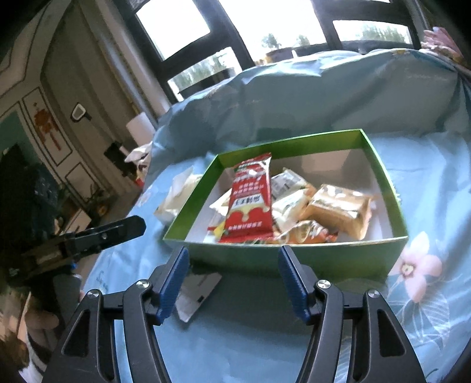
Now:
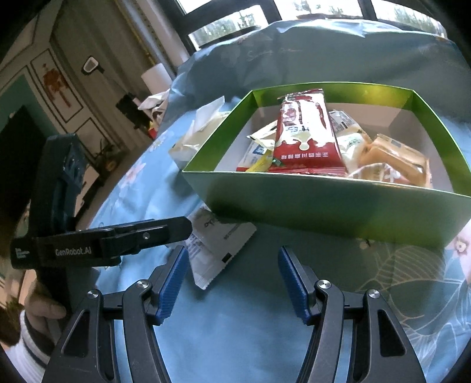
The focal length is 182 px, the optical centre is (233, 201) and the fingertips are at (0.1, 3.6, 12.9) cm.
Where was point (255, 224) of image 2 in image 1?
[221, 273]
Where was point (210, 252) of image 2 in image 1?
[188, 295]
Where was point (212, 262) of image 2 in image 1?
[190, 302]
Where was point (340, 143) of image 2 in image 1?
[277, 208]
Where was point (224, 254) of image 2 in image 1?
[198, 297]
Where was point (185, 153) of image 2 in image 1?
[166, 216]
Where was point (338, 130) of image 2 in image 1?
[280, 192]
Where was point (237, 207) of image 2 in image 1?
[206, 262]
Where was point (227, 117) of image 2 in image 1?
[198, 184]
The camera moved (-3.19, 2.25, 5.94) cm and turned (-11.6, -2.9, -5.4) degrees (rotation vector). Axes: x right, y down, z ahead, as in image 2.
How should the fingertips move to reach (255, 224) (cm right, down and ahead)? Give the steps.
Match in image 1: (221, 273)
Lens distortion: too large to triangulate
Depth by eye ~ 18.0 cm
Right of the camera = (x - centre x) * depth / focal length = (255 - 233) * 18.0 / 182 = 2.2 cm
Down from the camera = (y - centre y) * depth / focal length = (224 - 201) * 18.0 / 182 = 2.3 cm
From the fingertips = (right, down, depth) - fingertips = (2.2, 2.3, 18.0) - (0.1, 3.6, 12.9) = (2.1, -1.3, 5.1) cm
Between the fingers? no
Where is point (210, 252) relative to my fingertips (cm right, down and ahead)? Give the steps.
Match in image 1: (188, 295)
Lens distortion: too large to triangulate
Depth by eye ~ 15.6 cm
Right of the camera ~ -2.1 cm
Down from the camera ~ 4.5 cm
From the fingertips = (right, down, depth) - fingertips = (-2.1, 4.5, 15.6) - (0.1, 3.6, 12.9) = (-2.2, 0.9, 2.7) cm
Between the fingers? no
